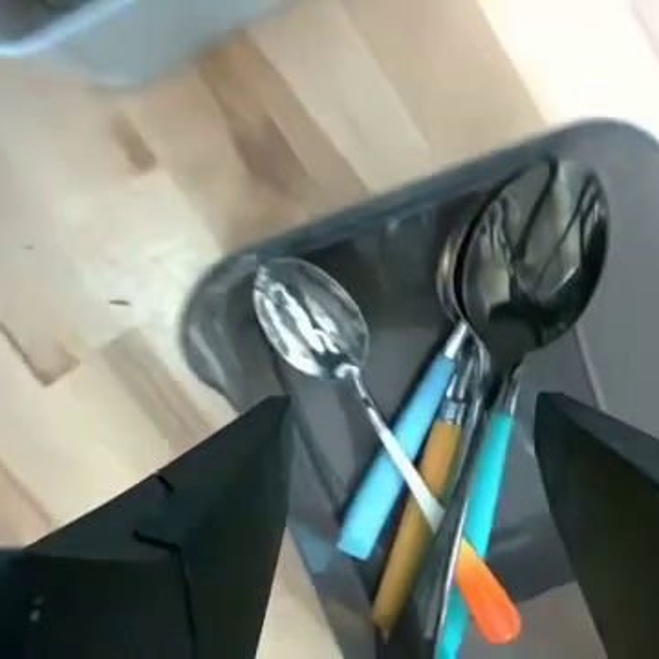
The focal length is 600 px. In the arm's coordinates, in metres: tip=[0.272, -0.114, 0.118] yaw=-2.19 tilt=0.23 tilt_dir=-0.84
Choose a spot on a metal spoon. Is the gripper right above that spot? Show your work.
Metal spoon: pixel (313, 326)
Going straight down, the gripper lands at: (380, 328)
Error right in the picture ≈ -0.025 m
Error up in the picture ≈ 0.004 m
Picture right, in the arm's axes = (cos(yaw), sin(yaw)) = (cos(-2.19), sin(-2.19)) = (-0.580, -0.814)
Picture up, in the arm's axes = (-sin(yaw), cos(yaw)) = (0.814, -0.580)
Move = error right × picture right + error up × picture up = -0.025 × (-0.580, -0.814) + 0.004 × (0.814, -0.580) = (0.018, 0.018) m
New position = tip + move = (0.272, -0.114) + (0.018, 0.018) = (0.290, -0.096) m
Distance to move = √(0.018² + 0.018²) = 0.025 m
Lined up (within 0.02 m)? 0.025 ≥ 0.02, so no
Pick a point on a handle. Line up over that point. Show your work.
Handle: pixel (412, 540)
Going straight down, the gripper lands at: (380, 328)
Error right in the picture ≈ 0.012 m
Error up in the picture ≈ -0.085 m
Picture right, in the arm's axes = (cos(yaw), sin(yaw)) = (cos(-2.19), sin(-2.19)) = (-0.580, -0.814)
Picture up, in the arm's axes = (-sin(yaw), cos(yaw)) = (0.814, -0.580)
Move = error right × picture right + error up × picture up = 0.012 × (-0.580, -0.814) + (-0.085) × (0.814, -0.580) = (-0.076, 0.040) m
New position = tip + move = (0.272, -0.114) + (-0.076, 0.040) = (0.196, -0.074) m
Distance to move = √((-0.076)² + 0.040²) = 0.086 m
Lined up before moving (within 0.02 m)? 0.086 ≥ 0.02, so no
